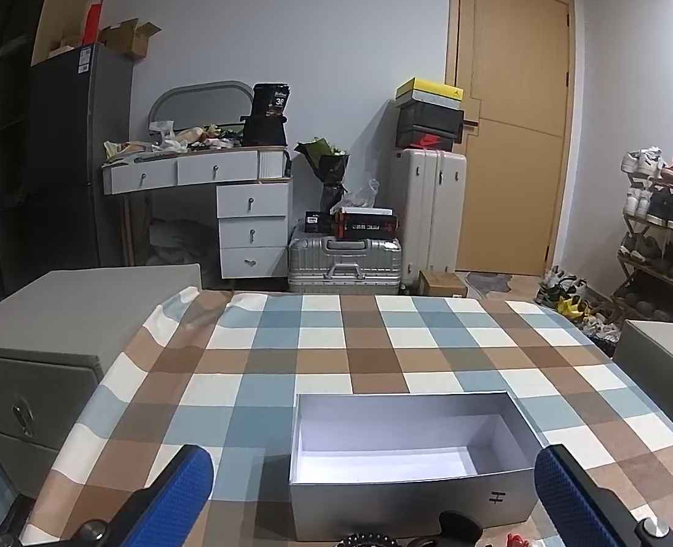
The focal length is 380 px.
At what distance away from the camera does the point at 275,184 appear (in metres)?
1.718

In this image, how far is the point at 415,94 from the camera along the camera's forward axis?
165.9 centimetres

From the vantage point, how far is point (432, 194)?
67.27 inches

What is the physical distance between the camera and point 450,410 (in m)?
0.294

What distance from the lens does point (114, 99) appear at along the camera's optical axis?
5.590 feet

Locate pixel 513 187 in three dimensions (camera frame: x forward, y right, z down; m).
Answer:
(2.227, 1.117, -0.595)

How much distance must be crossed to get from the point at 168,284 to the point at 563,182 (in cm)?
249.3

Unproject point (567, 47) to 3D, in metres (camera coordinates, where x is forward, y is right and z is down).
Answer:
(1.906, 1.485, -1.663)

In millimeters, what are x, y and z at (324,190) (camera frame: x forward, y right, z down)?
(2060, -69, -458)

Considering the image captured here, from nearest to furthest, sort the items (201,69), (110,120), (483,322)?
(483,322) → (110,120) → (201,69)

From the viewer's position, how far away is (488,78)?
6.584 ft

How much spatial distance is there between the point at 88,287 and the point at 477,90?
2253 millimetres

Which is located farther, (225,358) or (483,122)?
(483,122)

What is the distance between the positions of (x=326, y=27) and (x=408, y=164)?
103.8 cm

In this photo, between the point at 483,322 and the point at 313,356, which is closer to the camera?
the point at 313,356

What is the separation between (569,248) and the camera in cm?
225.4

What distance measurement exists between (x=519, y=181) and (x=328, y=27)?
1515 millimetres

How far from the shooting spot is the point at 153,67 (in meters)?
1.868

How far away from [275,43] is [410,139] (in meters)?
0.999

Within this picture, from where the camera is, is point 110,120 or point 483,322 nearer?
point 483,322

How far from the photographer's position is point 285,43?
189.9 cm

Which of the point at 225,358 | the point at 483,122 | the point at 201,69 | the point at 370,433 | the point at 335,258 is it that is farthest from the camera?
the point at 483,122

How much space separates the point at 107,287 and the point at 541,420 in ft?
2.272
